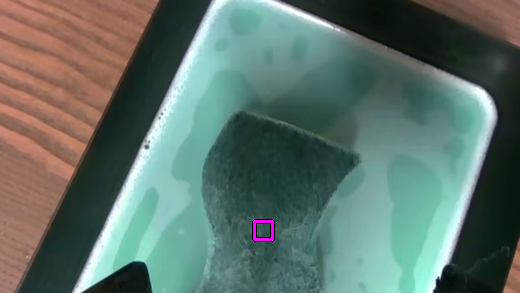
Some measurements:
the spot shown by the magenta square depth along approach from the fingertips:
6.2 centimeters
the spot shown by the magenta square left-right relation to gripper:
left
